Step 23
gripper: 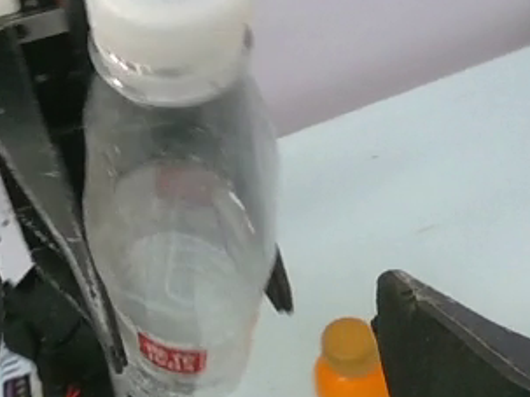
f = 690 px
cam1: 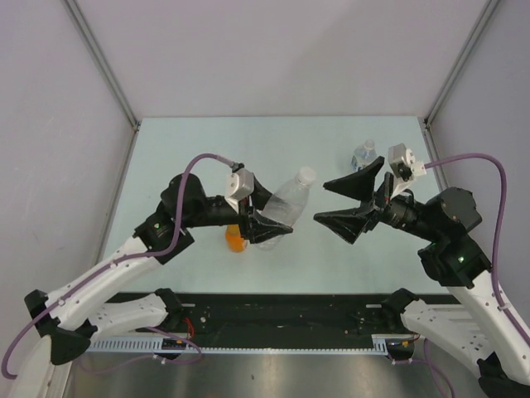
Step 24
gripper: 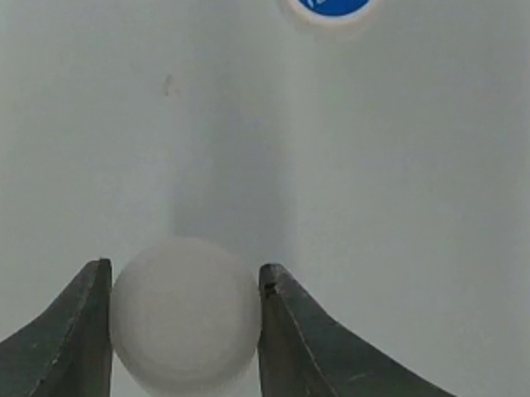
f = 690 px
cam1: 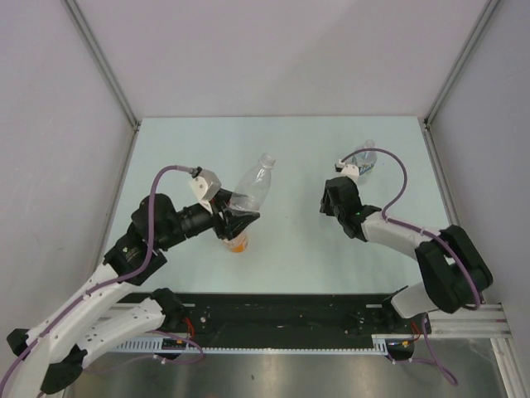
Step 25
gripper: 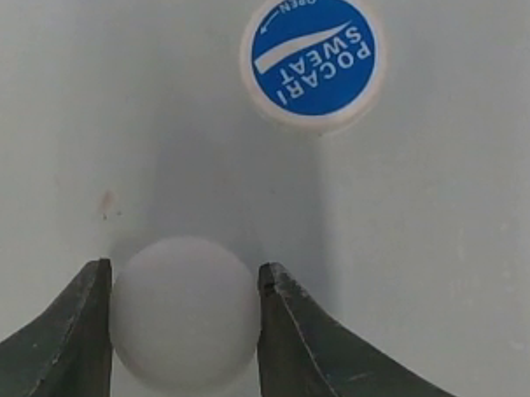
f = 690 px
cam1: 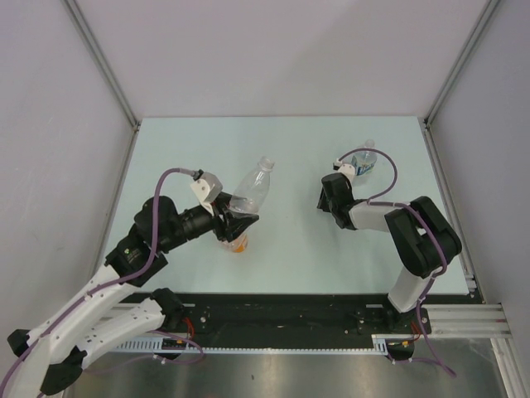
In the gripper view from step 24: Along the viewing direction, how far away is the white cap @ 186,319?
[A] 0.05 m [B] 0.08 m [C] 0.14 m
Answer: [C] 0.14 m
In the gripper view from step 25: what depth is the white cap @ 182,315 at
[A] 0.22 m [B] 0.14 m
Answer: [B] 0.14 m
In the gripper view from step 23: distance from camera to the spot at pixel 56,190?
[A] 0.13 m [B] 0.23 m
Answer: [B] 0.23 m
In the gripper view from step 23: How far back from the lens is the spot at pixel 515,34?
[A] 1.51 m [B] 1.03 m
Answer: [B] 1.03 m
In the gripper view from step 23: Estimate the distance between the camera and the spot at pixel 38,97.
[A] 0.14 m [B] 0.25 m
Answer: [B] 0.25 m
